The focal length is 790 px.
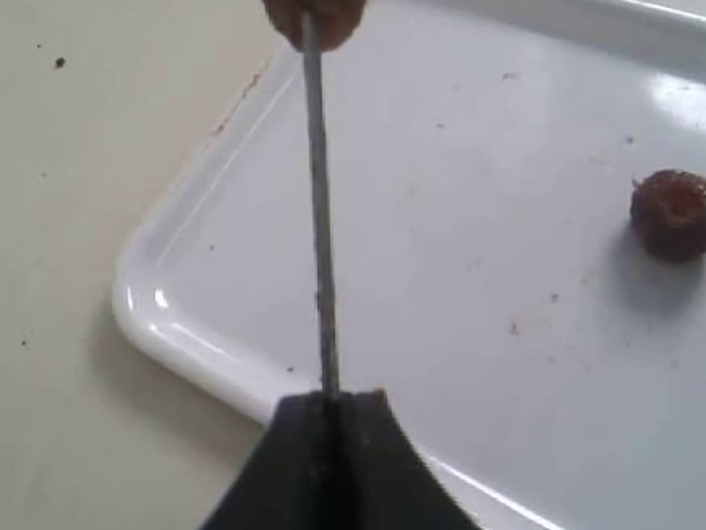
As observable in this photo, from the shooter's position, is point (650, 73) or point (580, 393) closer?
point (580, 393)

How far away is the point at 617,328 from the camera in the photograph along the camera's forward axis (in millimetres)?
243

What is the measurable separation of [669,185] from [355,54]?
132mm

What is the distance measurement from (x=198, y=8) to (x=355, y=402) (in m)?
0.273

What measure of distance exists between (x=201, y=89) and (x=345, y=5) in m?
0.224

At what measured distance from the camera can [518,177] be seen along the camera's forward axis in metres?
0.274

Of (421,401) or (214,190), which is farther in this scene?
(214,190)

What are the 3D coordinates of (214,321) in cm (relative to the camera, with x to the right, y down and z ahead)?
(-4.7, 1.9, 26.7)

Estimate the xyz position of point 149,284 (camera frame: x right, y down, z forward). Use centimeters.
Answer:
(-7.1, 0.7, 27.5)

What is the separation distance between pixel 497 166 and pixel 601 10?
0.249ft

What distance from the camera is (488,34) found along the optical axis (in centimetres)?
30.7

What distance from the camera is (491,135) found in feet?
0.931

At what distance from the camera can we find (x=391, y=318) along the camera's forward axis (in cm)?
25.7

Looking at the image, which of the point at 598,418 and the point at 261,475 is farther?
the point at 598,418

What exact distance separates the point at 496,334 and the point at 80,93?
0.659 feet

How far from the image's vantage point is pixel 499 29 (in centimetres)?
30.7

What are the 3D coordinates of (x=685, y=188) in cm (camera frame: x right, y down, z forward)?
(9.7, -2.2, 23.7)

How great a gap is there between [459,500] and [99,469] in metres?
0.112

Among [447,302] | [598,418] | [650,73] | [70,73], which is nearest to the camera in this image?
[598,418]

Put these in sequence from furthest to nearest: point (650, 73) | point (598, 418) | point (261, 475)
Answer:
1. point (650, 73)
2. point (598, 418)
3. point (261, 475)

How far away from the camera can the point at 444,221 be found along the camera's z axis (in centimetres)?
27.0

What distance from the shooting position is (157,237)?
28.1cm

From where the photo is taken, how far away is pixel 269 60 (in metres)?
0.314
